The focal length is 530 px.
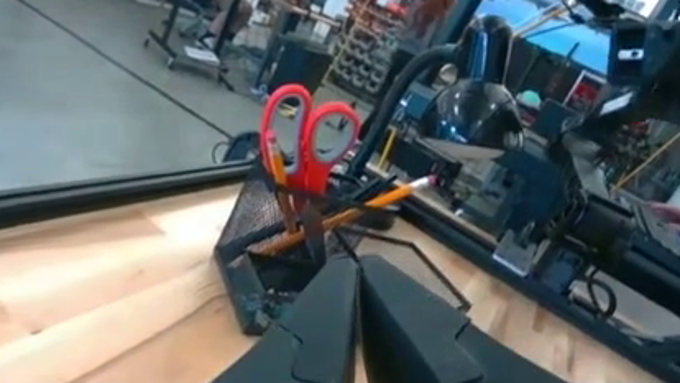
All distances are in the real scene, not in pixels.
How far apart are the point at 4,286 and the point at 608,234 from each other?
681 millimetres

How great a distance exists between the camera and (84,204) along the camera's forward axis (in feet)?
1.455

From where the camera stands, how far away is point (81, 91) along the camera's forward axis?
2.815 meters

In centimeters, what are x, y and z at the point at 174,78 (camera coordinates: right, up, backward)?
(-114.7, 78.6, -361.8)

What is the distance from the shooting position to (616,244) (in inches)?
30.10

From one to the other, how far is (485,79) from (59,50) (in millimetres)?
3294

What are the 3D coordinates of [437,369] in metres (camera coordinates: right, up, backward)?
(0.011, -0.021, -0.063)

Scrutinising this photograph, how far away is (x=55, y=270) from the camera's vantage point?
0.362m

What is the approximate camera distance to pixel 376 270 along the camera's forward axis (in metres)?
0.097

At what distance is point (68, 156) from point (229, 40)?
93.17 inches

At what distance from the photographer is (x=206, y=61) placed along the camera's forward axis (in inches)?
161.25

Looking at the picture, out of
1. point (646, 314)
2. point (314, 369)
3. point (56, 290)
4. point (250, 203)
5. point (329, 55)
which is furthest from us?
point (329, 55)

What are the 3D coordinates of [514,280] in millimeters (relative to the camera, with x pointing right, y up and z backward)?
(255, -130, -797)

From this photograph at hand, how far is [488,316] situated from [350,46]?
368.0cm

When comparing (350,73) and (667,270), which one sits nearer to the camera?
(667,270)

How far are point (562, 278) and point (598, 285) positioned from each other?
2.37 inches

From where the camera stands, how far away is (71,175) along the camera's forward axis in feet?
6.805

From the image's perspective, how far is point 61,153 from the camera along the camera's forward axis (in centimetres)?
218.7

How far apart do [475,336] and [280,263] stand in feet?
1.350

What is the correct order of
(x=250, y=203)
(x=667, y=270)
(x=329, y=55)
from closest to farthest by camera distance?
(x=250, y=203)
(x=667, y=270)
(x=329, y=55)

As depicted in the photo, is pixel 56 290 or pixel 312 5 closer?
pixel 56 290

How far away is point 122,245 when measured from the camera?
426 mm

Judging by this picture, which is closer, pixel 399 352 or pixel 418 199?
pixel 399 352
